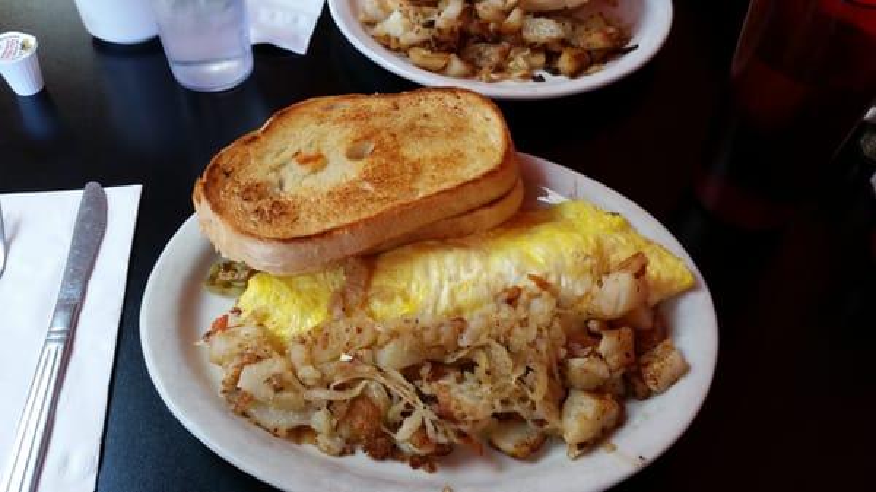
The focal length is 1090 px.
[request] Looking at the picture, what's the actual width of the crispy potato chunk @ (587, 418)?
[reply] Measured across, the crispy potato chunk @ (587, 418) comes to 2.8 cm.
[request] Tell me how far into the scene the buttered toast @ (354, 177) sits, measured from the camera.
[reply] The z-distance from the camera to the buttered toast @ (354, 177) is 55.7 cm.
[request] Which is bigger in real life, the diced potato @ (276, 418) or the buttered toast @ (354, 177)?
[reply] Between the diced potato @ (276, 418) and the buttered toast @ (354, 177), the physically larger object is the buttered toast.
